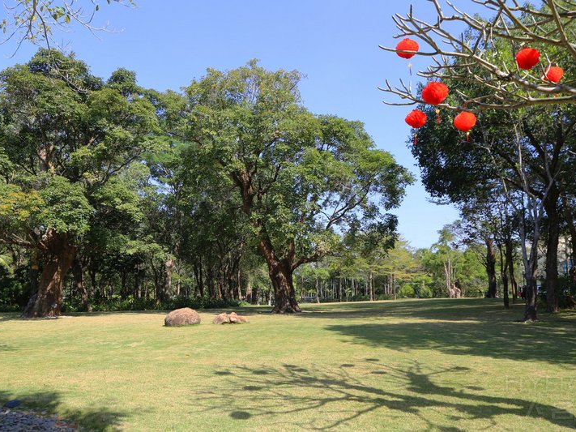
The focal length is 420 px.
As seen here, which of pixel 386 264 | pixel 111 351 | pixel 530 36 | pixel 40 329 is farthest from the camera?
pixel 386 264

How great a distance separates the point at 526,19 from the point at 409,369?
12.9 meters

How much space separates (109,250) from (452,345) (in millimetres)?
22057

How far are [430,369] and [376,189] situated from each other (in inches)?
618

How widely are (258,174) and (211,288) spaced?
14779 millimetres

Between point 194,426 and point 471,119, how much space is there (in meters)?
4.19

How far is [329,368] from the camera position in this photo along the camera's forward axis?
721 centimetres

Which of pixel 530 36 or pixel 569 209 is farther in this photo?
pixel 569 209

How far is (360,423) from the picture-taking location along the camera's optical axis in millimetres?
4460

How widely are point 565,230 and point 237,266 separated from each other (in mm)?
23653

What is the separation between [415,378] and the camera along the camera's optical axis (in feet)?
20.9

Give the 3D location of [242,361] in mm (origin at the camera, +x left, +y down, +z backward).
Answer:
(849, 2733, -7958)

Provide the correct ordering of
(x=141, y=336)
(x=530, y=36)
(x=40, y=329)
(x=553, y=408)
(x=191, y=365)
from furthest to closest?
(x=40, y=329), (x=141, y=336), (x=191, y=365), (x=553, y=408), (x=530, y=36)

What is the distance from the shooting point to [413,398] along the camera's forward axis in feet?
17.4

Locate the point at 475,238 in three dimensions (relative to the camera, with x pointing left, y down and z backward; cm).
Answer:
(-1205, 145, -2719)

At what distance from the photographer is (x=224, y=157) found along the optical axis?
65.0 feet

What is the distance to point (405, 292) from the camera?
57640 millimetres

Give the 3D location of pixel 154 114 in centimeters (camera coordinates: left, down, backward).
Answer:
(690, -523, -2194)

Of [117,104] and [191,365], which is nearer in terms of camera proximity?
[191,365]

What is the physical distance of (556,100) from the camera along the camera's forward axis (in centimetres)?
368

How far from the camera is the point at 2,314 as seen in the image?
76.0 ft

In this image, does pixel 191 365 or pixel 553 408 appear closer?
pixel 553 408

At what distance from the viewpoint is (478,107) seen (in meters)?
4.13
